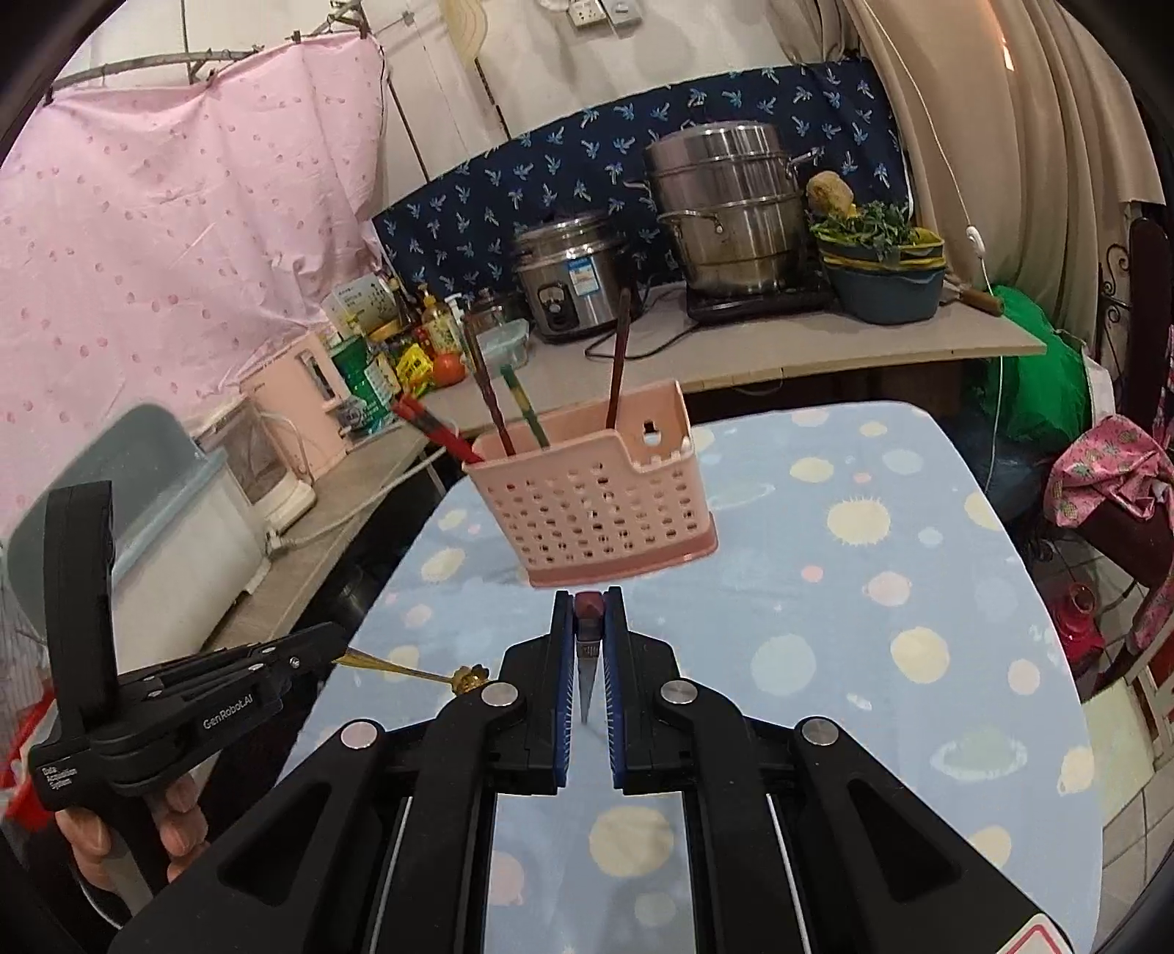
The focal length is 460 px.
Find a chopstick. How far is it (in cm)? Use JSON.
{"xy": [409, 409], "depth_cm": 31.9}
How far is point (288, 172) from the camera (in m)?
0.74
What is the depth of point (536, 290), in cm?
87.8
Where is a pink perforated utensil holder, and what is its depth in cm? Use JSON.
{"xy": [601, 505], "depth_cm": 37.0}
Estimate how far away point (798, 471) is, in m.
0.44
